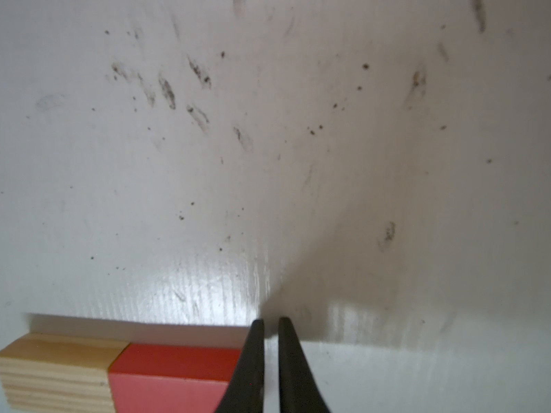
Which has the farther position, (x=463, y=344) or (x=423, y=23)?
(x=463, y=344)

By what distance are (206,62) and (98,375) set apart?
0.419 ft

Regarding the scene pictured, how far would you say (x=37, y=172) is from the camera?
0.096 meters

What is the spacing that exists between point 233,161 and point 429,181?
72mm

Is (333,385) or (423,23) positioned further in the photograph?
(333,385)

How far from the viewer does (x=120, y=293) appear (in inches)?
4.20

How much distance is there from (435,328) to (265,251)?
7.7 cm

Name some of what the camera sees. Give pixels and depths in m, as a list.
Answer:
- wood block (57, 372): 0.099 m
- red block (175, 372): 0.097 m

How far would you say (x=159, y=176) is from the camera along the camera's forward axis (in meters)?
0.092

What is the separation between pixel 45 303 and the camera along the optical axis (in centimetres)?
11.1

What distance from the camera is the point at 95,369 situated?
9.7cm

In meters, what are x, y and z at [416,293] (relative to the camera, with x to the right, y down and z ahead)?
(0.057, 0.033, 0.096)

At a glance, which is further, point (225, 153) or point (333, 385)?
point (333, 385)

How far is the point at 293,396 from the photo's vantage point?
0.202ft

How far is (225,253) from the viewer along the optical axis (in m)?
0.098

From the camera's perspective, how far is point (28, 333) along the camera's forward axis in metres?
0.115

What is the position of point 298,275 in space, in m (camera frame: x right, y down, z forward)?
(0.010, 0.027, 0.099)

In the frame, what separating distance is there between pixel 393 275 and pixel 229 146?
0.080 meters
